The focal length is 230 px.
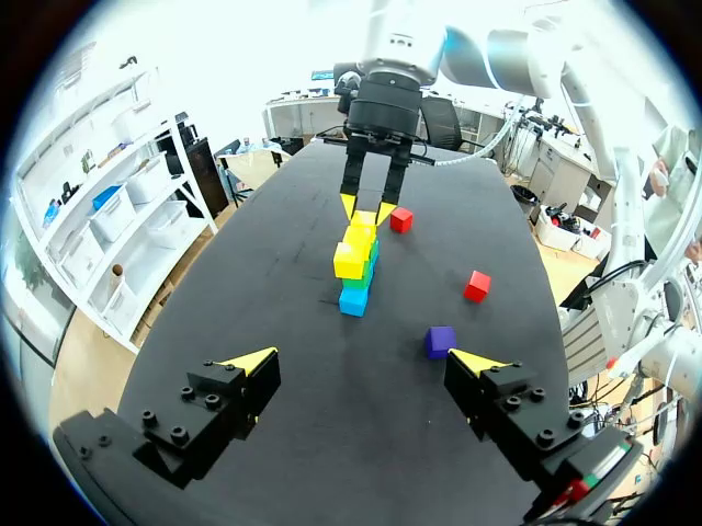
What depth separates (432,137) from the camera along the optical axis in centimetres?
123.6

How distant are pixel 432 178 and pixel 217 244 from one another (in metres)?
0.539

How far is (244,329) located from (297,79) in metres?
3.612

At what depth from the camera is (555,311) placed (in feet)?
0.950

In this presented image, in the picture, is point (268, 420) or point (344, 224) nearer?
point (268, 420)

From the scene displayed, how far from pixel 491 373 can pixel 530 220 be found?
2259 millimetres

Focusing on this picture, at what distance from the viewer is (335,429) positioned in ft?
0.680

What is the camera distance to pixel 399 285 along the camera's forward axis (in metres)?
0.336

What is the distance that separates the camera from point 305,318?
0.990 ft

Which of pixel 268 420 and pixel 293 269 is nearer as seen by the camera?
pixel 268 420

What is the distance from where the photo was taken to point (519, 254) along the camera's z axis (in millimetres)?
378

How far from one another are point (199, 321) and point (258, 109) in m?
3.022

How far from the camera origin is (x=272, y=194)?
515 millimetres

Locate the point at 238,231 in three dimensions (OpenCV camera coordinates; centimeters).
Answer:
(-25.5, -7.5, 42.7)

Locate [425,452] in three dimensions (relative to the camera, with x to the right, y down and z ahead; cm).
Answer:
(6.9, 20.1, 18.5)

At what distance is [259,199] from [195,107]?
83.65 inches

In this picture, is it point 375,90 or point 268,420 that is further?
point 268,420

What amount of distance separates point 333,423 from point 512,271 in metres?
0.370

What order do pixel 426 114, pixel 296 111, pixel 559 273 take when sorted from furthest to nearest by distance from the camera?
1. pixel 296 111
2. pixel 559 273
3. pixel 426 114

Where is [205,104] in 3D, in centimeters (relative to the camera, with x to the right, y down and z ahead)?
(-156.4, -163.9, 147.2)

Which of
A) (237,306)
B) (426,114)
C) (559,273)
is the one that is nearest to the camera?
(237,306)

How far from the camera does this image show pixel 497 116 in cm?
181.2

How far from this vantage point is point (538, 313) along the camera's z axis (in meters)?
0.291
